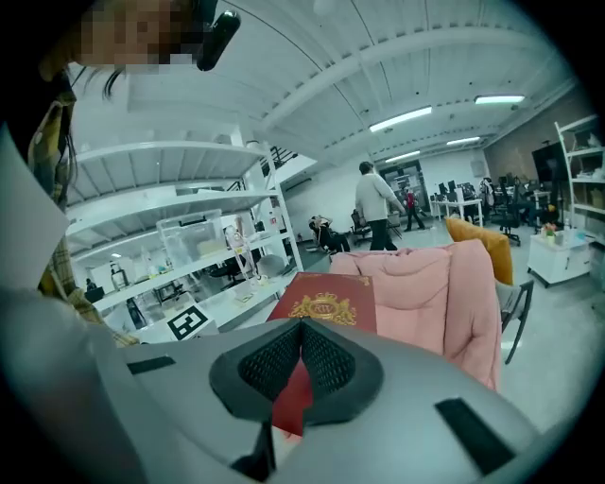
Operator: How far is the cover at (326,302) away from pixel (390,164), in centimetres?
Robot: Roughly 595.2 centimetres in a straight line.
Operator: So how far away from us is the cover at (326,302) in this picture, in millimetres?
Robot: The camera is 236 millimetres from the cover at (326,302).
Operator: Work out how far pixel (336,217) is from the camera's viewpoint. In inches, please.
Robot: Pixel (336,217) sits about 187.0 inches away.
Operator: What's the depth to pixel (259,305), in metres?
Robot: 1.691 metres from the camera.
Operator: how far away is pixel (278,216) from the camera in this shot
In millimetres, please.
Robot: 1438 millimetres or so.
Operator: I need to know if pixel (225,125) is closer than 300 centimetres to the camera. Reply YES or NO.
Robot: YES
